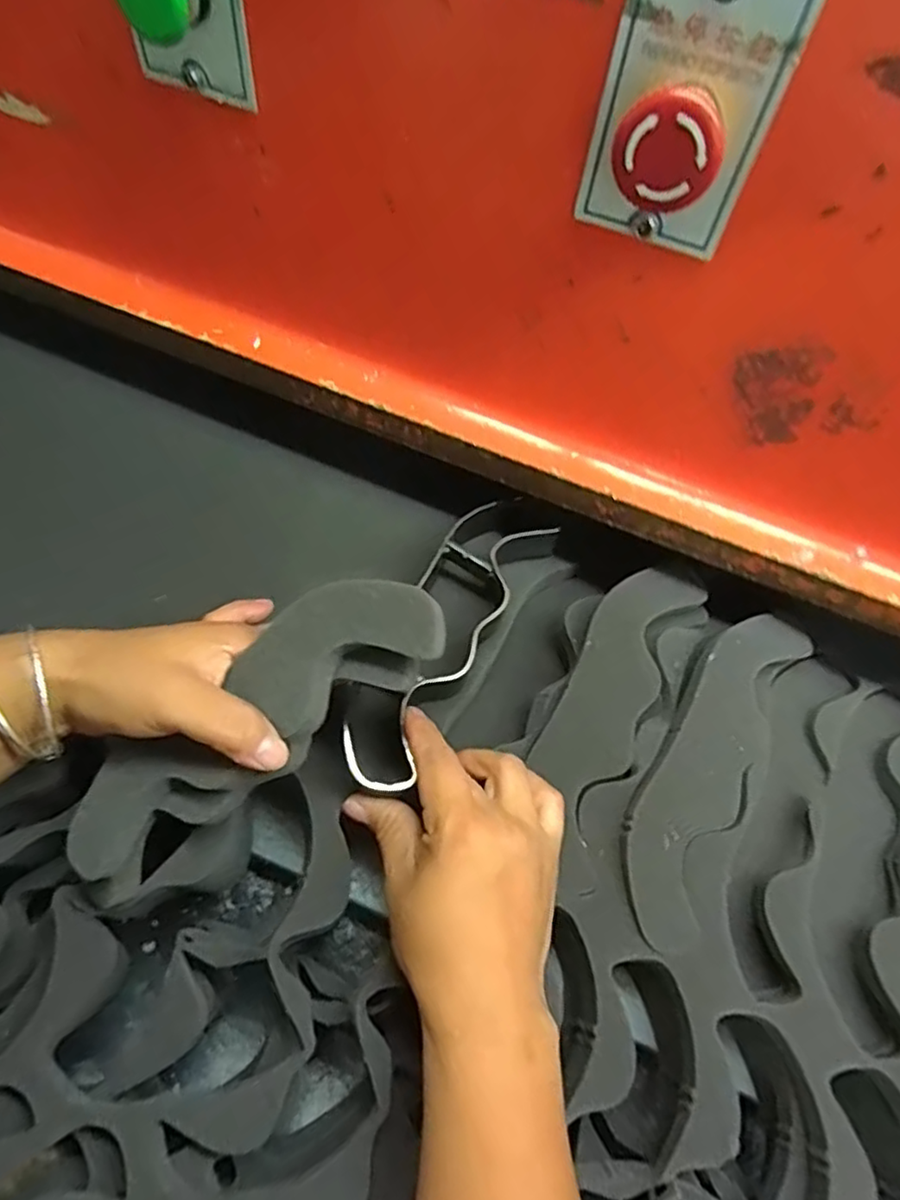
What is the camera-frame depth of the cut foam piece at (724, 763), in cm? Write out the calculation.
Opposite edges: (773, 617), (645, 942)
True size parallel to the image plane ≈ 19.1 cm
Apparent size = sqrt((773 - 645)^2 + (942 - 617)^2) = 349 px
Focal length ≈ 660 px
Depth = focal length * true size / apparent size = 660 * 19.1 / 349 = 36.1 cm
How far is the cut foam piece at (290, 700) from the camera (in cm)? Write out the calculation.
Opposite edges: (67, 859), (426, 592)
True size parallel to the image plane ≈ 20.9 cm
Apparent size = sqrt((426 - 67)^2 + (859 - 592)^2) = 447 px
Depth = focal length * true size / apparent size = 660 * 20.9 / 447 = 30.9 cm
